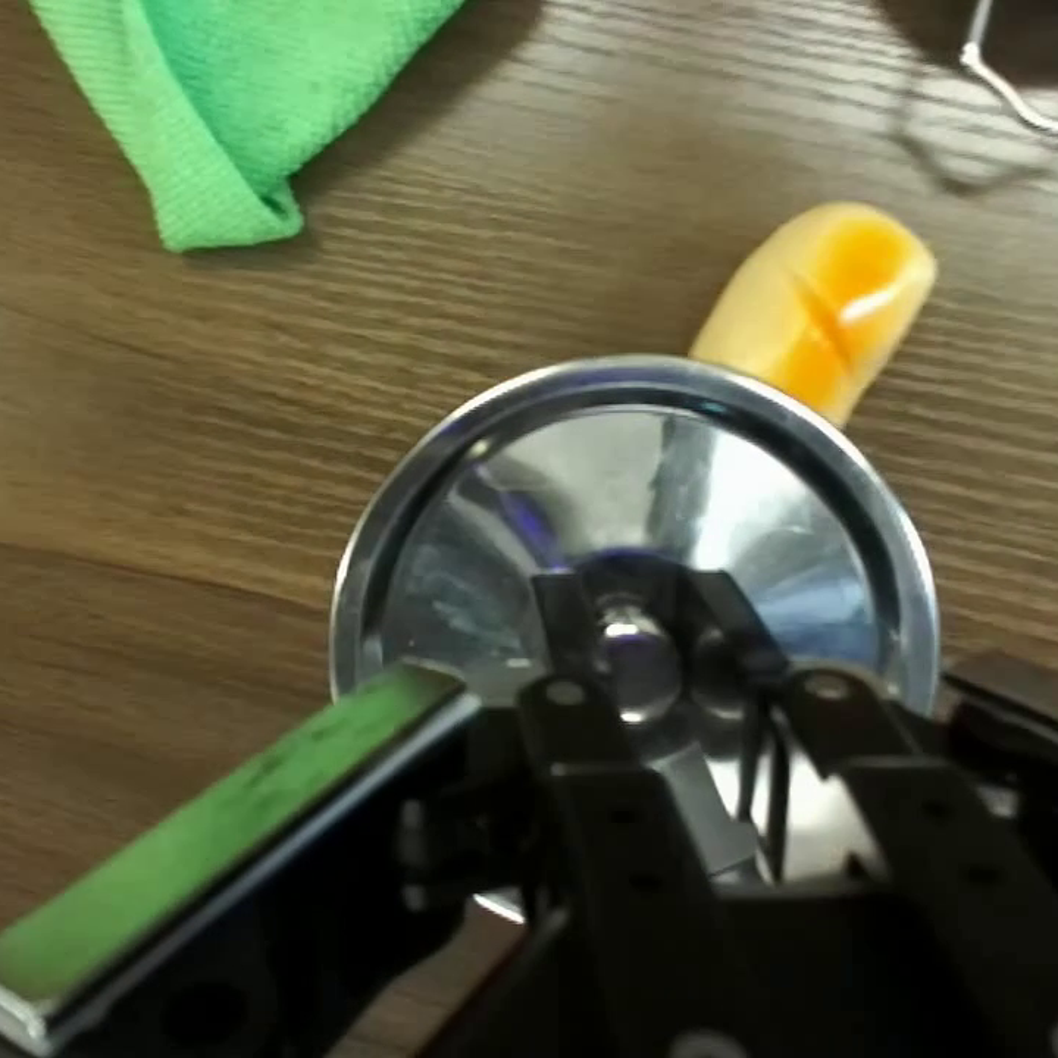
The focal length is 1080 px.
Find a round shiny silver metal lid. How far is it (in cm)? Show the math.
Location: (623, 453)
Edges: (360, 521), (917, 538)
Size in pixels = √((917 - 360)² + (538 - 521)²) = 557 px
Actual size ≈ 9.1 cm
Depth = focal length × actual size / size in pixels = 1080 × 9.1 / 557 = 17.6 cm
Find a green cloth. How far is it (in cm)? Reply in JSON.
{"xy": [225, 83], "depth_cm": 22.6}
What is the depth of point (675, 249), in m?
0.227
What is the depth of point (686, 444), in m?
0.176
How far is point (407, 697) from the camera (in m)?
0.127
